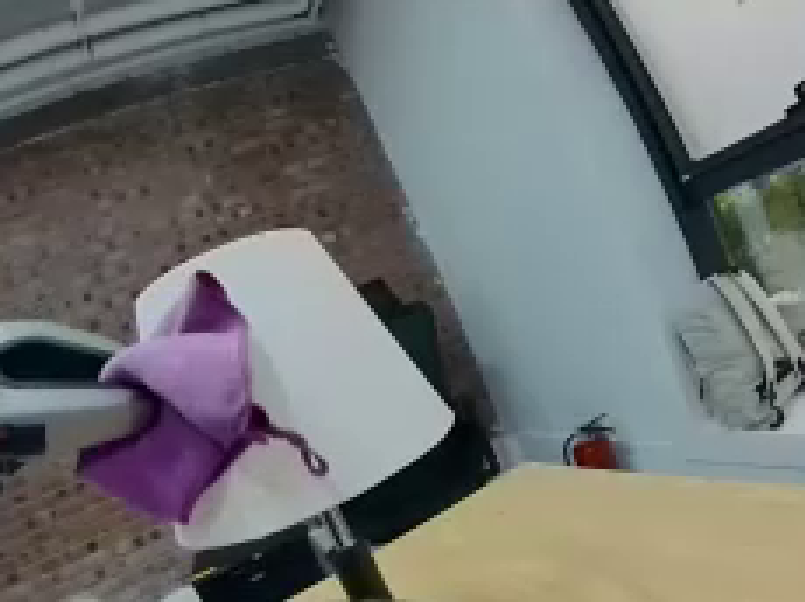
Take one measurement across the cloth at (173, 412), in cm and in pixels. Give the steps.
True size ≈ 9.0 cm
Opposite edges: (131, 346), (217, 481)
Apparent size = √((217 − 131)² + (481 − 346)²) = 160 px
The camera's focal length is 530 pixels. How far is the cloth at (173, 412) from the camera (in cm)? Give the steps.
Distance = focal length × true size / apparent size = 530 × 9.0 / 160 = 29.8 cm
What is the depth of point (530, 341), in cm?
202.1
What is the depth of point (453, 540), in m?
0.638
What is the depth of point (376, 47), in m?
2.182
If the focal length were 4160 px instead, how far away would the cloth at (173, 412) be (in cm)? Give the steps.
Distance = focal length × true size / apparent size = 4160 × 9.0 / 160 = 234.0 cm
